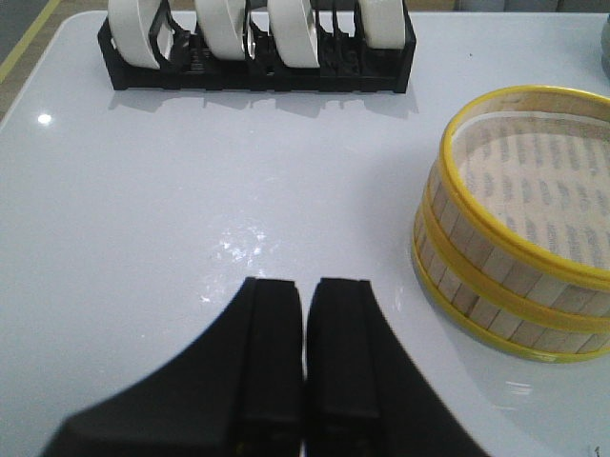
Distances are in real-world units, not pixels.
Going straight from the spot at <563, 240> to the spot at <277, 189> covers 29 centimetres.
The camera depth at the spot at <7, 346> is 40 centimetres.
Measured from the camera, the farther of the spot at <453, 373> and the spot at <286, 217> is the spot at <286, 217>.
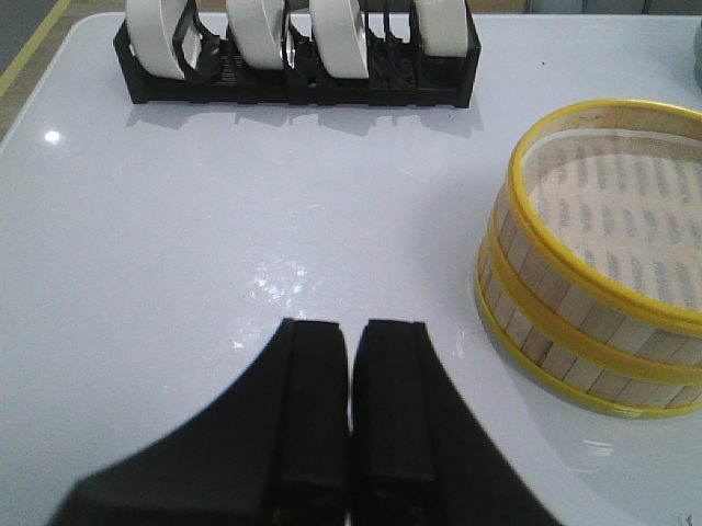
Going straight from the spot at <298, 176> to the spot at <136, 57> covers 24 centimetres.
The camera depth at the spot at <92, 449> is 38 centimetres.
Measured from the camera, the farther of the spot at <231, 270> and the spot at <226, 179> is the spot at <226, 179>.
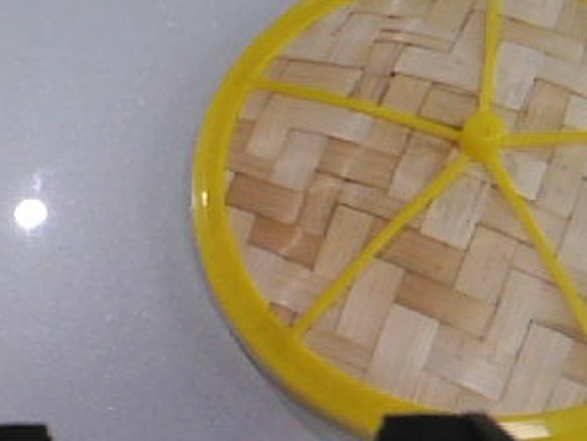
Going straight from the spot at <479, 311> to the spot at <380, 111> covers 9 centimetres.
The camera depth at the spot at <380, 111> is 39 centimetres.
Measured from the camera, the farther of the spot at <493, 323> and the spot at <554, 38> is the spot at <554, 38>.
